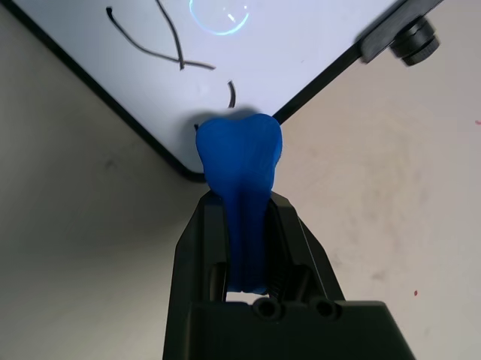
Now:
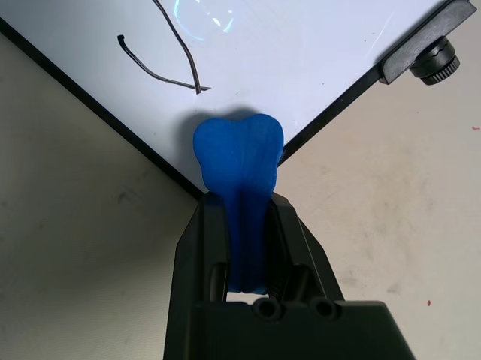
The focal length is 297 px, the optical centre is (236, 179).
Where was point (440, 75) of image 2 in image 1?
[419, 55]
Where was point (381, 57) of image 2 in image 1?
[360, 36]
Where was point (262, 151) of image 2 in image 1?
moved
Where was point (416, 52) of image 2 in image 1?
[395, 31]
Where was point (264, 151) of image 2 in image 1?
moved
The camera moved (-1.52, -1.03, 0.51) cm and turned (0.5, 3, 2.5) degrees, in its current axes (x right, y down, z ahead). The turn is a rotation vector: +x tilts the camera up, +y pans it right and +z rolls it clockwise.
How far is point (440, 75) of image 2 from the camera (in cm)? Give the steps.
Match in image 1: (419, 55)
Lens distortion: small
Corrected for the turn = (419, 55) rotated by (-0.5, -3, -2.5) degrees = (392, 54)
Shift in x = 392 − 440 = -48 px
Pixels from centre = 392 − 236 = 156 px
Depth = (focal length × move right − pixels from centre × move ahead) / shift = (297 × (-1.52) − 156 × 0.51) / (-48) = (-451.44 − 79.56) / (-48) = -531 / (-48) = 11.1 cm
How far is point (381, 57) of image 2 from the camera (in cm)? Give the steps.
Match in image 1: (360, 36)
Lens distortion: small
Corrected for the turn = (360, 36) rotated by (-0.5, -3, -2.5) degrees = (336, 37)
Shift in x = 336 − 381 = -45 px
Pixels from centre = 336 − 236 = 100 px
Depth = (focal length × move right − pixels from centre × move ahead) / shift = (297 × (-1.52) − 100 × 0.51) / (-45) = (-451.44 − 51) / (-45) = -502.44 / (-45) = 11.2 cm
